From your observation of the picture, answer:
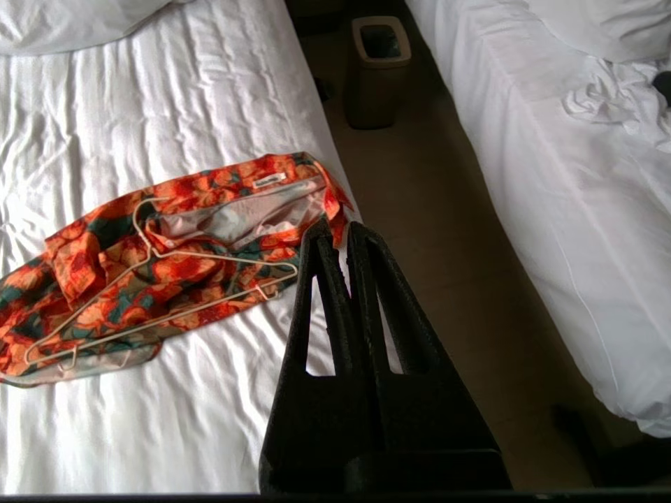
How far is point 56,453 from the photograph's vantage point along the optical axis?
1.895 feet

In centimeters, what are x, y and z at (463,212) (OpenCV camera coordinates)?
(42.5, -13.0, 153.8)

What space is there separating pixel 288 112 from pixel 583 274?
675mm

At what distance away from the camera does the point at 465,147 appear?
1.669 m

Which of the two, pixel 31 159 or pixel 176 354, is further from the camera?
pixel 31 159

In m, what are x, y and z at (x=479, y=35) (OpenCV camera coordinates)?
(0.349, -0.525, 1.117)

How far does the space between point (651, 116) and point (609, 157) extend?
0.109 m

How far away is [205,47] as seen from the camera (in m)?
0.949

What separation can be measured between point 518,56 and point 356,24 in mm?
603

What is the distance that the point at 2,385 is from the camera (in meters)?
0.612

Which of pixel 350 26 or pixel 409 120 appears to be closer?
pixel 350 26

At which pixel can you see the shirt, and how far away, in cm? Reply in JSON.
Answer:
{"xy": [92, 279], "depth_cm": 64.5}

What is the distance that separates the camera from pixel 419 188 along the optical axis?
1575mm

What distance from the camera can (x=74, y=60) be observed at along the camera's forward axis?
91.1cm

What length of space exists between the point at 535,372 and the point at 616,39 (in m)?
0.851

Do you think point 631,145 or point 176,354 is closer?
point 176,354

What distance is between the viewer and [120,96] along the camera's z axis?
0.874m

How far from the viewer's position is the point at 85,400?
611 millimetres
